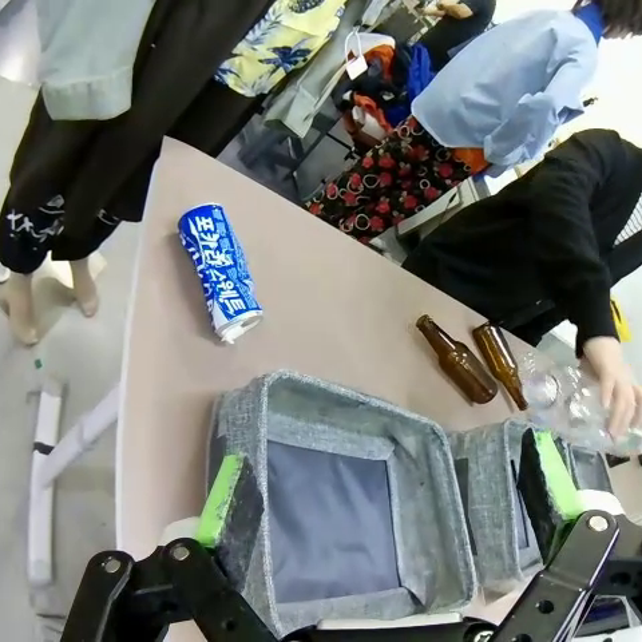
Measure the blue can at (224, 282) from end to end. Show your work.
Real size ~ 13.6 cm
Edges: (197, 206), (243, 332)
Size in the image = sqrt((243 - 197)**2 + (332 - 206)**2) = 134 px
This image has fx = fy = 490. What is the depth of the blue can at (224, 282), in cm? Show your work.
Depth = focal length * real size / size in the image = 490 * 13.6 / 134 = 49.7 cm
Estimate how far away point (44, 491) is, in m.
0.879
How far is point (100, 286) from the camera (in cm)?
126.8
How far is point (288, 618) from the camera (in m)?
0.372
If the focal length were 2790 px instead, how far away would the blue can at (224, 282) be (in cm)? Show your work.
Depth = focal length * real size / size in the image = 2790 * 13.6 / 134 = 283.2 cm
